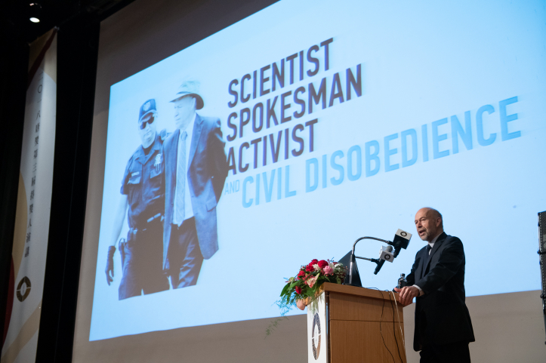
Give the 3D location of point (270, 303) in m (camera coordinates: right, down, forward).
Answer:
(-0.02, 0.89, 3.90)

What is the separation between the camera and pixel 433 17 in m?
3.57

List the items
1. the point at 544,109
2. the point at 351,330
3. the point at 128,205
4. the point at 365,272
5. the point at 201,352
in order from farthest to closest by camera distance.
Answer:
the point at 128,205 > the point at 201,352 > the point at 365,272 > the point at 544,109 > the point at 351,330

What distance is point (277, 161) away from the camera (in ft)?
13.6

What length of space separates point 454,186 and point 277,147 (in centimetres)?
150

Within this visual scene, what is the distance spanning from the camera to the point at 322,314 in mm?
2354

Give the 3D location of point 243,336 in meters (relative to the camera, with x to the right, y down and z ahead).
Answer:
(-0.22, 1.18, 4.07)

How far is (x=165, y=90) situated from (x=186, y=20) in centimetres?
79

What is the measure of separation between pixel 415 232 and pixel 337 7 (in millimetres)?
1925

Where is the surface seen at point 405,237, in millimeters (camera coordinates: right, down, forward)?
(696, 294, 2816)

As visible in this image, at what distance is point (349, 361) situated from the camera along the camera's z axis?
2.35 m

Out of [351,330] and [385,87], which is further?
[385,87]

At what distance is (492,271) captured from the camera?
2.93m

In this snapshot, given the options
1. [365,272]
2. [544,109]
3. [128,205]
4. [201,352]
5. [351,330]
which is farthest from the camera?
[128,205]

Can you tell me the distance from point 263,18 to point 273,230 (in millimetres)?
1931

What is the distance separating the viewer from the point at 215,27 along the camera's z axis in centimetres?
518

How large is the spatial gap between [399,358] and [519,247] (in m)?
0.91

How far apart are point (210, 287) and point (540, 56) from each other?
285 cm

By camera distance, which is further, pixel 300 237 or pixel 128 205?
pixel 128 205

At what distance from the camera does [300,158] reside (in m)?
4.00

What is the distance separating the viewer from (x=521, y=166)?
2.91 m

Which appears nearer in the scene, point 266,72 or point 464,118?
point 464,118

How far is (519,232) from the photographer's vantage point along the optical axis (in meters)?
2.84
